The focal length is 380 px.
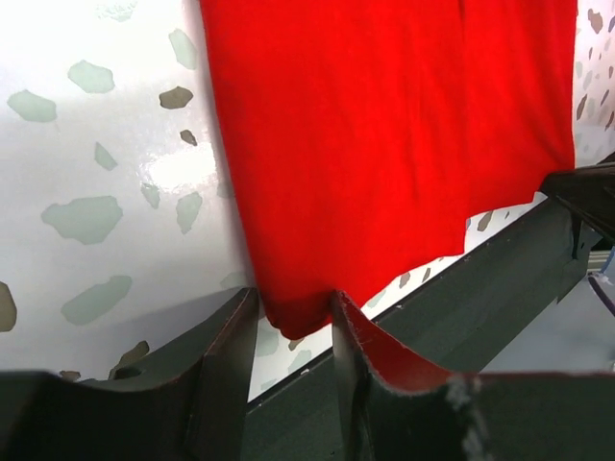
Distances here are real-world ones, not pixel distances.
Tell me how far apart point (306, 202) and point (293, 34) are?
5.9 centimetres

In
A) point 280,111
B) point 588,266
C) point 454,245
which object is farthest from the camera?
point 588,266

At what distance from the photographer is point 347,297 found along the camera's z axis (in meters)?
0.13

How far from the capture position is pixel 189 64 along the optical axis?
0.11m

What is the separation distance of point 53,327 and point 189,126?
0.242 feet

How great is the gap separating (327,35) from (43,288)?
4.88 inches

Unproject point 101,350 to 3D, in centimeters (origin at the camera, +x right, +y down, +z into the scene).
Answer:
(-7.0, 3.8, 12.2)

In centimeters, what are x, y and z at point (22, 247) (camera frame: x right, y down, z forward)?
(-8.0, 0.4, 10.1)

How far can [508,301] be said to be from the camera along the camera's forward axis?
29.8 centimetres

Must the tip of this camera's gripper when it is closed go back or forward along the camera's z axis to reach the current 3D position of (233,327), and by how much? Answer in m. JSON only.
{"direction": "back", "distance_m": 0.049}

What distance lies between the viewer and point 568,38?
22.4 cm

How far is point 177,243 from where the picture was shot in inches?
5.02

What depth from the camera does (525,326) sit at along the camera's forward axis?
0.33m

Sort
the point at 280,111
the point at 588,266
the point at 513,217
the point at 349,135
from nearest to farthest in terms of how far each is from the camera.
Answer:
the point at 280,111, the point at 349,135, the point at 513,217, the point at 588,266

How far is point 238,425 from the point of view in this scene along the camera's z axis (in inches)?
3.92

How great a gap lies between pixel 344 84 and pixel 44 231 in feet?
0.37

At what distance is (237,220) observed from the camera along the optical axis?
0.14 metres

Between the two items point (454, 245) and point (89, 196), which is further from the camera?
point (454, 245)

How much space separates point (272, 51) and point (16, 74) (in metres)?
0.07

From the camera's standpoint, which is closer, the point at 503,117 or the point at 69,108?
the point at 69,108

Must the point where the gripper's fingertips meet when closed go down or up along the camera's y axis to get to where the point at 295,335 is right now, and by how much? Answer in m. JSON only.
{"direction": "down", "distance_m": 0.020}

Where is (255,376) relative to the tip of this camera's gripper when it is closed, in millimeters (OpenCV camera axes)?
(-18, 39, 17)

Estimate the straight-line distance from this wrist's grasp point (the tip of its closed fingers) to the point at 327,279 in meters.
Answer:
0.02

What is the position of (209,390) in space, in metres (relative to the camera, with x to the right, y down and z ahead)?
(-0.020, 0.029, 0.069)

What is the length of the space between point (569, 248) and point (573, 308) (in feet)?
0.33

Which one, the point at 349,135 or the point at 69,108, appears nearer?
the point at 69,108

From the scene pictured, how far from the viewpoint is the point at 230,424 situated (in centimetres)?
8.8
